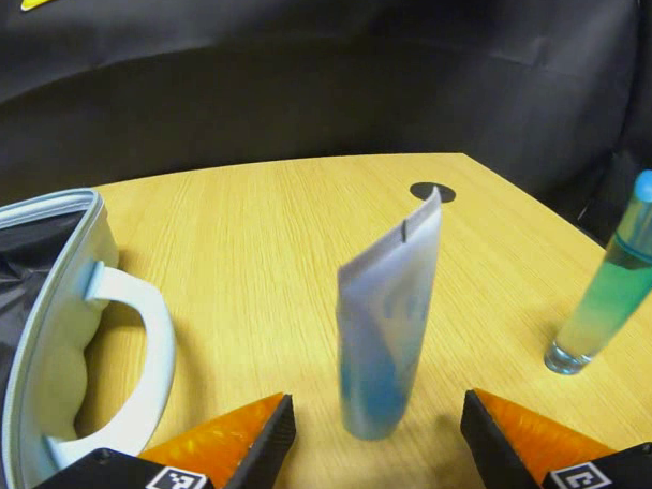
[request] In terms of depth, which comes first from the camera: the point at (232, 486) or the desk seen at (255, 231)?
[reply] the point at (232, 486)
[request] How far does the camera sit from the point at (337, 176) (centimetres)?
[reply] 38.5 cm
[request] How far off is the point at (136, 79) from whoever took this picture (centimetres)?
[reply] 31.8 cm
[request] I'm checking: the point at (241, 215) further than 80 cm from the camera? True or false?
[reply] false
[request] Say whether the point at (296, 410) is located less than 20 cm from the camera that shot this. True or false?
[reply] true
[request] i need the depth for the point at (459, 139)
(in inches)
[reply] 18.4 in
